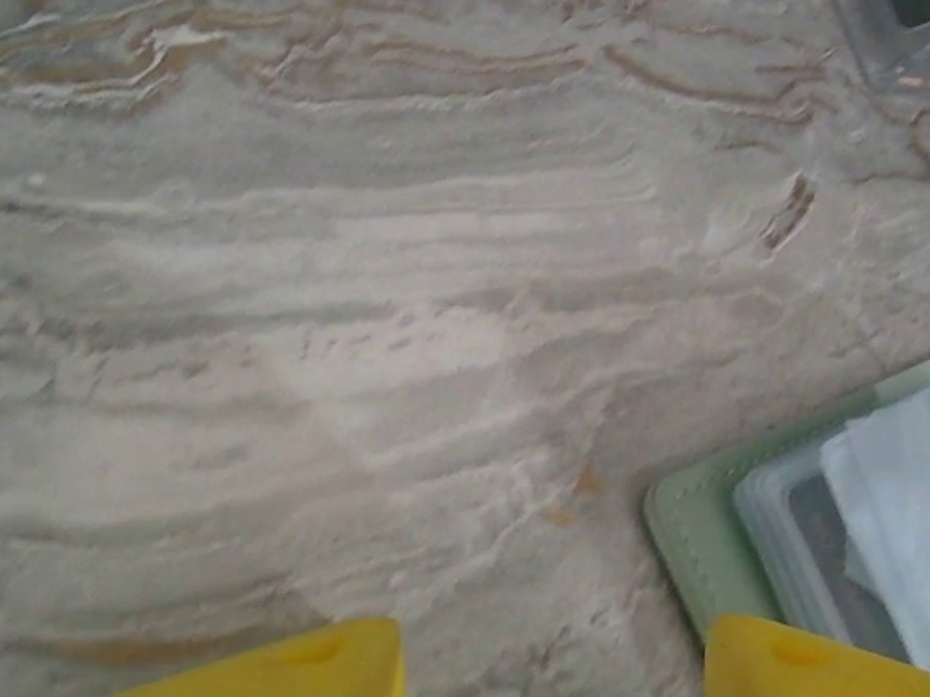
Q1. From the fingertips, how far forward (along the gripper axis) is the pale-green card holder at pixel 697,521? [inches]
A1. 1.1

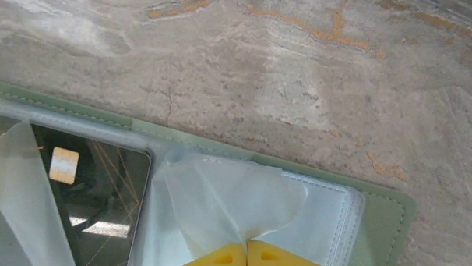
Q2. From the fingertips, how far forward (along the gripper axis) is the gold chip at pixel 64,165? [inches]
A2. 0.7

